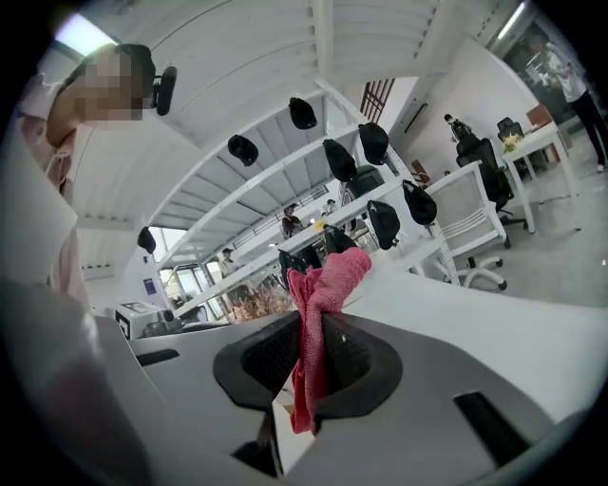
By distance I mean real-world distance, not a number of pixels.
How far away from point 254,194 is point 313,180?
0.564 meters

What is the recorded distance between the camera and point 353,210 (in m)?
0.708

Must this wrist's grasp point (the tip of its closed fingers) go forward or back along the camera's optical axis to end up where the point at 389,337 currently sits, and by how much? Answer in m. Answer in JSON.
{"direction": "back", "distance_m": 0.043}

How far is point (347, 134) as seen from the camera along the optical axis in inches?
28.55

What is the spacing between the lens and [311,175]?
1088 millimetres

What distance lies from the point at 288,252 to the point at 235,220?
66.4 cm

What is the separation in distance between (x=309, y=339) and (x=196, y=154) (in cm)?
233.5

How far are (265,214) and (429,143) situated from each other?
4879 millimetres

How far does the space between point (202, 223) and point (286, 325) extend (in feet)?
3.302

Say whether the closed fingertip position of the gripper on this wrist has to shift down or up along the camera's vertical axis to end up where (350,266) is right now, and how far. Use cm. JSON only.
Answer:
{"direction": "up", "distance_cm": 3.4}

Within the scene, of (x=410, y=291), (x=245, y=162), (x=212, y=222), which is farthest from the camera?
(x=212, y=222)

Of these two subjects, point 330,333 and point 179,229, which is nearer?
point 330,333

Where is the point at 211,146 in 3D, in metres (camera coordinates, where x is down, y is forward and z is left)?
(-1.217, 1.401, 1.260)

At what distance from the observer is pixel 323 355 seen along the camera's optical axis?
0.090 meters

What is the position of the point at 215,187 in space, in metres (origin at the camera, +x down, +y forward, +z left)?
(-0.510, 1.139, 0.887)

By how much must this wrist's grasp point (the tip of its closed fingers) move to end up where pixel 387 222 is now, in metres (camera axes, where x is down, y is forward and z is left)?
(-0.145, 0.513, -0.364)

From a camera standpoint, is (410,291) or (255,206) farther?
(255,206)

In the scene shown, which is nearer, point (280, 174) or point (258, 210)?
point (280, 174)

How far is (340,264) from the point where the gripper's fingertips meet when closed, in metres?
0.047

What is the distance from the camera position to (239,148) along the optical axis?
0.714m

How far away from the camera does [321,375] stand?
83 millimetres

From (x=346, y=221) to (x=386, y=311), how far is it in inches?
20.12

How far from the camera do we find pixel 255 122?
0.779 metres

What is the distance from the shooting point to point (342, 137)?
739 millimetres

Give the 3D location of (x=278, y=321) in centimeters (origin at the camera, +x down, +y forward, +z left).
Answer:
(5.1, 8.5, 2.1)

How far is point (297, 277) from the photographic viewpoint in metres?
0.109

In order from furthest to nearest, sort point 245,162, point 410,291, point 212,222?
point 212,222 → point 245,162 → point 410,291
